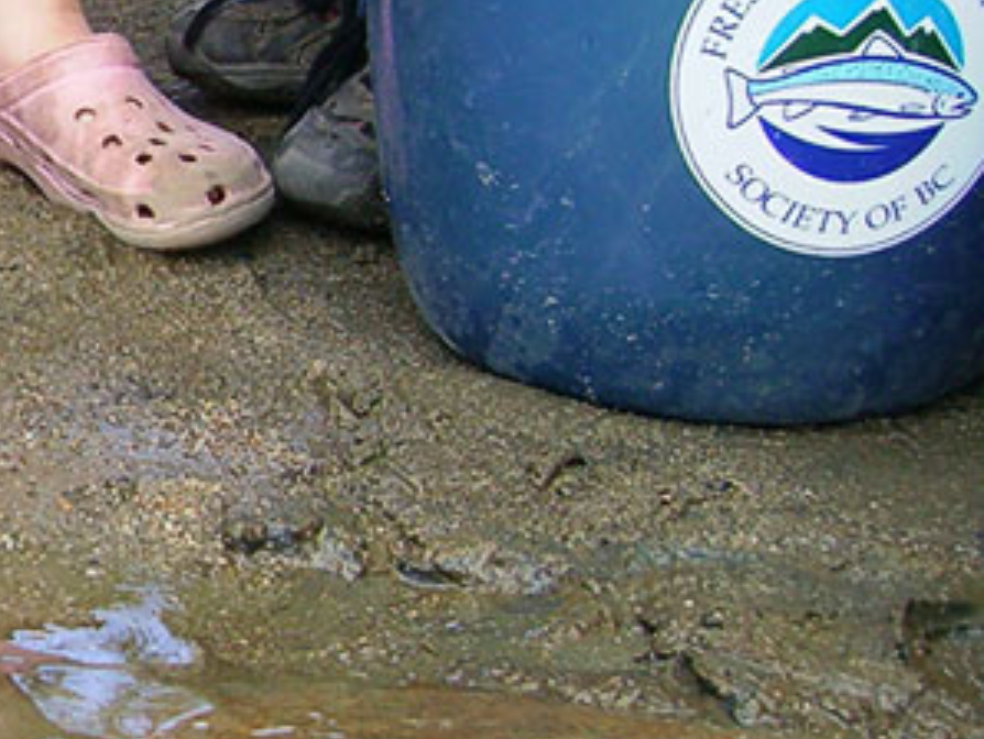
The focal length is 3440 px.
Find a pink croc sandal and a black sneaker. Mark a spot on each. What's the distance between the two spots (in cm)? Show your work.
Pink croc sandal: at (104, 146), depth ≈ 157.9 cm
Black sneaker: at (335, 140), depth ≈ 161.9 cm
Gap in the image plane ≈ 10.5 cm
Depth gap = 161.9 - 157.9 = 4.0 cm
Total distance = √(gap in the image plane² + depth gap²) = √(10.5² + 4.0²) = 11.2 cm
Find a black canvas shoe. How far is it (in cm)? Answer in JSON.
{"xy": [272, 18], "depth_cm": 178.6}
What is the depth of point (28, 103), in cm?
161.2
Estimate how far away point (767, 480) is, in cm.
140.1
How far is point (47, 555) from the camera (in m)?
1.323
